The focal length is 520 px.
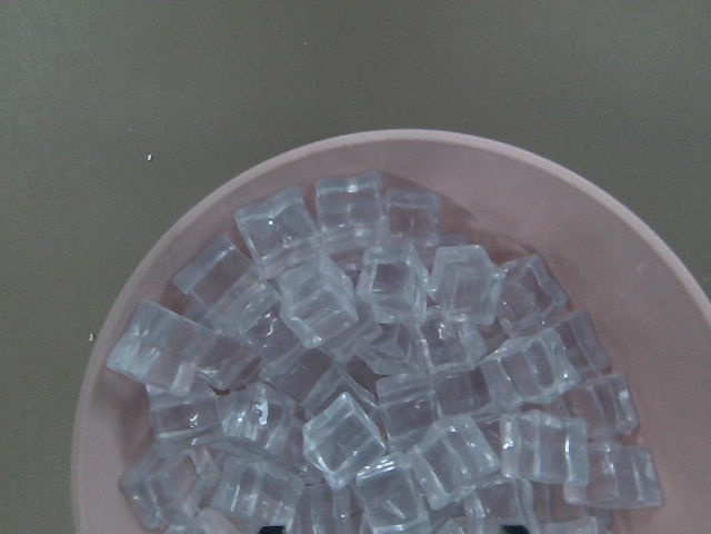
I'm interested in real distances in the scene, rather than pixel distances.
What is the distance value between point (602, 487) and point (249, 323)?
0.13 meters

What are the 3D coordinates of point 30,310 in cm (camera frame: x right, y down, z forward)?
(-17.1, 2.1, 27.1)

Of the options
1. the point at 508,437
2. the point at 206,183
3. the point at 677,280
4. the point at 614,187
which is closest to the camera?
the point at 677,280

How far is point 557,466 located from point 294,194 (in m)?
0.13

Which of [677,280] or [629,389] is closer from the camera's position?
[677,280]

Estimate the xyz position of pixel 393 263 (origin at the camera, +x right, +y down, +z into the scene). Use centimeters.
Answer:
(1.4, -0.3, 18.8)

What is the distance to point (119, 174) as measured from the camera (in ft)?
0.90

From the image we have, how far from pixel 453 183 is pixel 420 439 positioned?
0.10 metres

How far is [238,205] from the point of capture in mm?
172

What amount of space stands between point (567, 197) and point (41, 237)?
26.0cm

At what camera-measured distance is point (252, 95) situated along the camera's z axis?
27.2cm

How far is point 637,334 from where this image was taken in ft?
0.58

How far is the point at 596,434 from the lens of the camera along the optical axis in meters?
0.18

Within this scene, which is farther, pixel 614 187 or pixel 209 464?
pixel 614 187

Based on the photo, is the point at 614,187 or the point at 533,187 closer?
the point at 533,187

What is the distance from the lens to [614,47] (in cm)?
25.4

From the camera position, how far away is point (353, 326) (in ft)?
0.62

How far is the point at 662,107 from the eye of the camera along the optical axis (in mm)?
248

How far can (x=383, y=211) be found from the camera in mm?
185

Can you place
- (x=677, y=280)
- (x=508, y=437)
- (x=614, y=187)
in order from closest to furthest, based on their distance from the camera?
1. (x=677, y=280)
2. (x=508, y=437)
3. (x=614, y=187)

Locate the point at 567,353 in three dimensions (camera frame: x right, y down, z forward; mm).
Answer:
(77, 30, 189)

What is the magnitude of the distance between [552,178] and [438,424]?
9.6 cm

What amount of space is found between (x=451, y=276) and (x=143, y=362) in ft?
0.36
